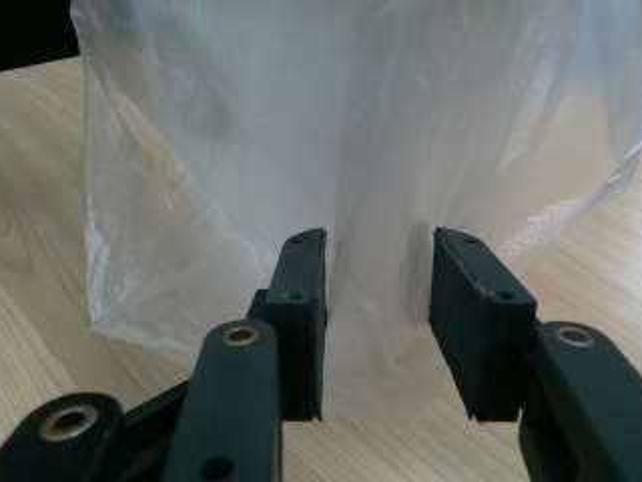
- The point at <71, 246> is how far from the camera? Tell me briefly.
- 24.4 cm or so.
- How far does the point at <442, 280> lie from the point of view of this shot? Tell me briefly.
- I'd estimate 9.5 cm.
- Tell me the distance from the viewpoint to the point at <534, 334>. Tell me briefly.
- About 7.0 cm from the camera.
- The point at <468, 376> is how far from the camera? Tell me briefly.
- Close to 7.7 cm.
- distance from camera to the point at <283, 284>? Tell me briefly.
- Looks like 8.0 cm.
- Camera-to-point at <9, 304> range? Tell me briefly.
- It's about 21.3 cm away.
